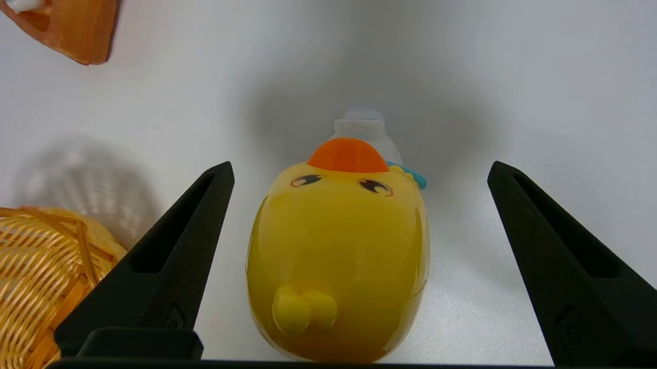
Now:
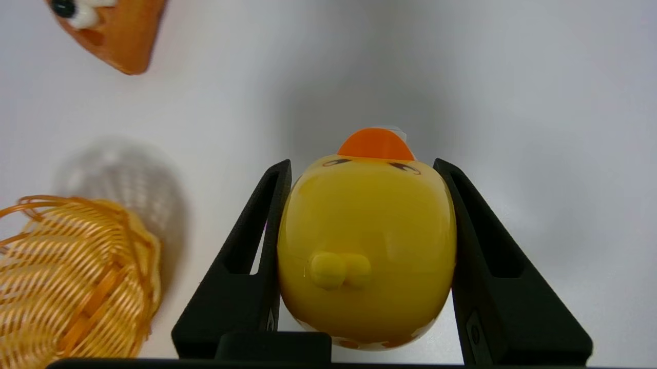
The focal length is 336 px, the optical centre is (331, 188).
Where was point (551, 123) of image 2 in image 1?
[560, 112]
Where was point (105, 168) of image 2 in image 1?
[68, 170]
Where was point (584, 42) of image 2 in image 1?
[599, 18]
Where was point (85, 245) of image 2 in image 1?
[48, 256]
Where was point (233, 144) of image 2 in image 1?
[208, 141]
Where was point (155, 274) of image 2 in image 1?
hidden
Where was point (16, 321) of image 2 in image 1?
out of view
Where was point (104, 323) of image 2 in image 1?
hidden
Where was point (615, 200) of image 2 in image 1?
[630, 197]
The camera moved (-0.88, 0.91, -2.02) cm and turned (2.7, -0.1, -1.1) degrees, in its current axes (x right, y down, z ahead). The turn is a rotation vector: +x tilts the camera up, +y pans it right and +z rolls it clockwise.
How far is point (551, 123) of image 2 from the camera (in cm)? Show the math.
In image 1: (560, 112)
Lens distortion: small
Without the rotation = (560, 112) rotated by (-2.7, 0.1, 1.1) degrees = (560, 133)
Disparity in y = 133 − 123 = 10 px
Pixels from centre = 133 − 188 = -55 px
Depth = (focal length × move down − pixels from centre × move ahead) ÷ disparity = (336 × 0.91 − (-55) × (-2.02)) ÷ 10 = (305.76 − 111.1) ÷ 10 = 194.66 ÷ 10 = 19.5 cm
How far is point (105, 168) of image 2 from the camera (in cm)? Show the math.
In image 1: (68, 170)
Lens distortion: small
Without the rotation = (68, 170) rotated by (-2.7, 0.1, 1.1) degrees = (70, 181)
Disparity in x = 70 − 105 = -35 px
Pixels from centre = 70 − 331 = -261 px
Depth = (focal length × move right − pixels from centre × move ahead) ÷ disparity = (336 × (-0.88) − (-261) × (-2.02)) ÷ (-35) = (-295.68 − 527.22) ÷ (-35) = -822.9 ÷ (-35) = 23.5 cm
